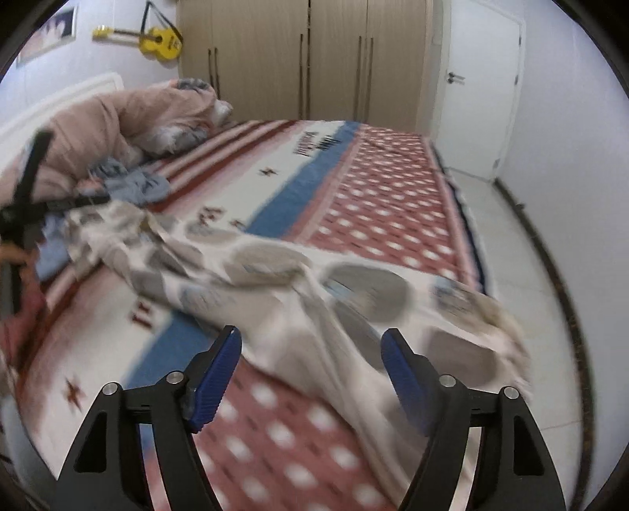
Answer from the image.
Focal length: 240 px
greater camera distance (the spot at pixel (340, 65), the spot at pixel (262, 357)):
spot at pixel (340, 65)
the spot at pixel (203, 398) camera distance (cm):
6.6
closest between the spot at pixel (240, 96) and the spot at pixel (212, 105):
spot at pixel (212, 105)
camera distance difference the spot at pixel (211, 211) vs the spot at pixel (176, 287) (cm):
19.3
